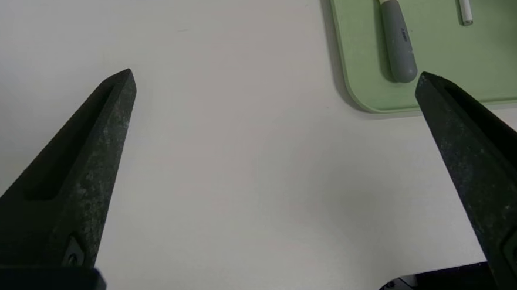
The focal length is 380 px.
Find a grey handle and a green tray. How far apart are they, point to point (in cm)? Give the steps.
Grey handle: pixel (404, 68), depth ~ 35.3 cm
Green tray: pixel (503, 56), depth ~ 40.2 cm
Gap across the image ~ 12.9 cm
Depth gap = 40.2 - 35.3 = 4.9 cm
Distance = sqrt(gap across the image**2 + depth gap**2) = sqrt(12.9**2 + 4.9**2) = 13.8 cm
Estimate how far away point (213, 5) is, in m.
0.359
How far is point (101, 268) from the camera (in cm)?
28.5
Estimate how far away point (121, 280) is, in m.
0.286
